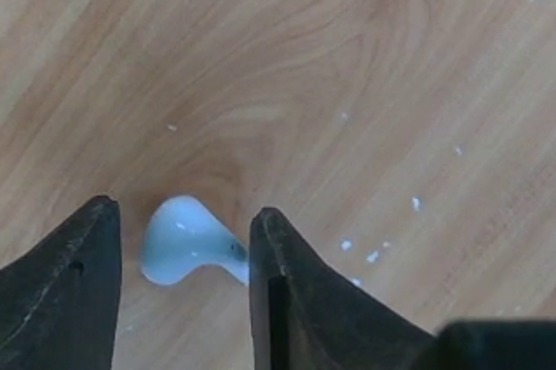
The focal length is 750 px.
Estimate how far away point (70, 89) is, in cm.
14.3
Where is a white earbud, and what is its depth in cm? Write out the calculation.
Pixel: (185, 239)
Opposite edges: (143, 241), (235, 239)
Size in pixels = sqrt((235 - 143)**2 + (241 - 239)**2) = 92 px
Actual size ~ 2.0 cm
Depth = focal length * actual size / size in pixels = 750 * 2.0 / 92 = 16.3 cm
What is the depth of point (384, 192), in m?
0.17
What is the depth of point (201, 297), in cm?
16.6
